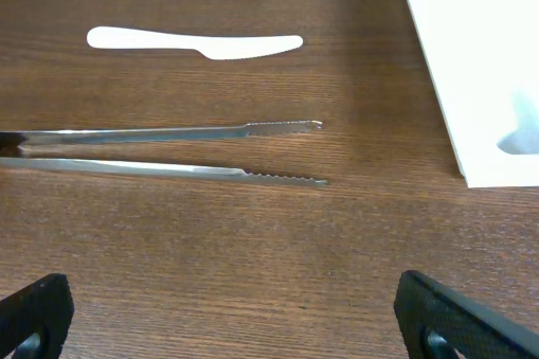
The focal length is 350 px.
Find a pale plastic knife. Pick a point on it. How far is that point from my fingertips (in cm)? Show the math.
Where the fingertips would meet: at (233, 291), depth ≈ 9.5 cm
Pale plastic knife: at (106, 37), depth ≈ 28.6 cm
Ahead = object depth − fingertip depth = 28.6 − 9.5 = 19.1 cm
Right of the fingertips ≈ -10.8 cm
Down from the fingertips ≈ -14.4 cm
Total distance = √(ahead² + right² + down²) = √(19.1² + (-10.8)² + (-14.4)²) = 26.2 cm
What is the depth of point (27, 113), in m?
0.259
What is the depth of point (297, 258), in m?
0.190
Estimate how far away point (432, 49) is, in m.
0.186
